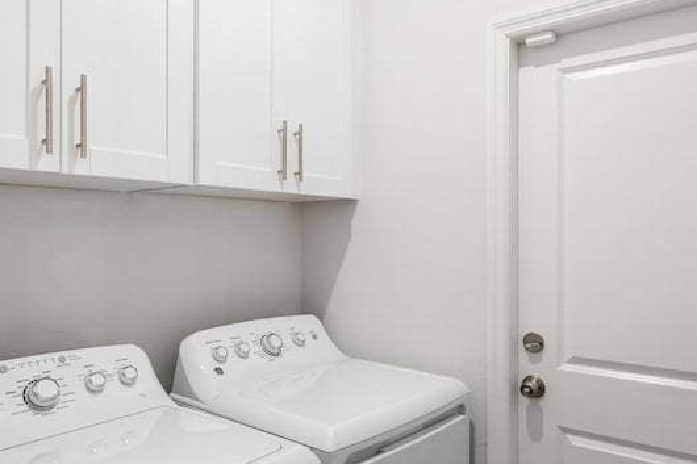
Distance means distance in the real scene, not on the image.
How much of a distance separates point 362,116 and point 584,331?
3.37 ft

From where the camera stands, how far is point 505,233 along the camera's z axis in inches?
66.2

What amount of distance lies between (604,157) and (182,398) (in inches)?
54.0

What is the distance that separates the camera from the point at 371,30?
2.00 meters

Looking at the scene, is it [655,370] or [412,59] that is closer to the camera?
[655,370]

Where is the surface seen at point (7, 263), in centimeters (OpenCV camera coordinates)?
(-87, 8, 138)

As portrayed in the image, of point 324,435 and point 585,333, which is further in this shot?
point 585,333

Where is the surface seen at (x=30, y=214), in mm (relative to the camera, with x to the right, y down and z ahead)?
(-835, -45, 1427)

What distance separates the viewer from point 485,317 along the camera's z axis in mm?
1725

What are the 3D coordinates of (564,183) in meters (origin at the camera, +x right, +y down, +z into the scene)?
(0.63, -0.14, 1.66)

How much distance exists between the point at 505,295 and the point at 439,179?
43 cm

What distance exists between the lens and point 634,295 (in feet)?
5.08

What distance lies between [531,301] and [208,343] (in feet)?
3.22

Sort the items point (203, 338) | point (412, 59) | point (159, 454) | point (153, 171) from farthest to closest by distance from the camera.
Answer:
point (412, 59) > point (203, 338) > point (153, 171) > point (159, 454)

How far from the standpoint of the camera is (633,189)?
1.55 meters

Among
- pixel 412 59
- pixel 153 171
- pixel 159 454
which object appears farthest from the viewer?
pixel 412 59

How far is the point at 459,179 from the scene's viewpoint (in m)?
1.78

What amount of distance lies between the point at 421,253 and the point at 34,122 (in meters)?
1.19

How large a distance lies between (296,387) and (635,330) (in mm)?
947

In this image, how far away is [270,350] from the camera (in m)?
1.73

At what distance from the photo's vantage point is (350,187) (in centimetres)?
197

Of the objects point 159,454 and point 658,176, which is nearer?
point 159,454

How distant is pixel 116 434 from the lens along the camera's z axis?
1.19 meters
